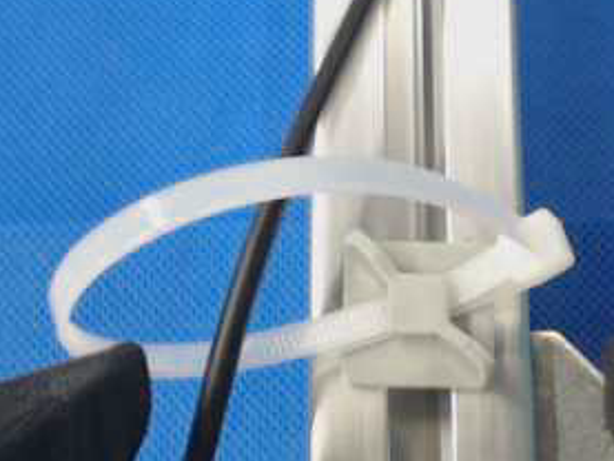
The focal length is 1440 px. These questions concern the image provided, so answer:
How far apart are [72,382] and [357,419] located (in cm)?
6.1

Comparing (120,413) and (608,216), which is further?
(608,216)

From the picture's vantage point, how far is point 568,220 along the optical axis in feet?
0.758

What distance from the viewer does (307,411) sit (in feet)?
0.722

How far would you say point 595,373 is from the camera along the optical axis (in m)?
0.194

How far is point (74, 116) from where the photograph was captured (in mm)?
247

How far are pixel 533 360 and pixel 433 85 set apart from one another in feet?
0.147

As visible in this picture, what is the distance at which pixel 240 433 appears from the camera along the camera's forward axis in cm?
22.0

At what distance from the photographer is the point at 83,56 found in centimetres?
25.2

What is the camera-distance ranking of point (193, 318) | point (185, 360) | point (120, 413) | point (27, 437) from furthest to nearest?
point (193, 318), point (185, 360), point (120, 413), point (27, 437)

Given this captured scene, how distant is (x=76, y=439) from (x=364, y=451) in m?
0.061

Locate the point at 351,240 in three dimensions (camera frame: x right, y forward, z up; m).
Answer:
(0.006, 0.195, -0.001)

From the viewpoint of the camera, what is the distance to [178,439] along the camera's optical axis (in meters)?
0.220

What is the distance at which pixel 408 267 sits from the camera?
19.2 cm

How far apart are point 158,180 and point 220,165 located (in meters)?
0.011

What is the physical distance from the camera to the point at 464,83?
20.9 cm

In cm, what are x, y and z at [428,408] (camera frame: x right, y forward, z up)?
(1.6, 19.0, -2.4)

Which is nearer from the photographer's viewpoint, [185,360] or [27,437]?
[27,437]

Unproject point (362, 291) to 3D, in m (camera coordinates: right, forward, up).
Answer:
(0.007, 0.191, -0.008)

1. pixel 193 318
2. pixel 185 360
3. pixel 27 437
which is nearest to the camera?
pixel 27 437

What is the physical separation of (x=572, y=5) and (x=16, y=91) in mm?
96

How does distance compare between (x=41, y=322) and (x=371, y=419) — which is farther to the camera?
(x=41, y=322)
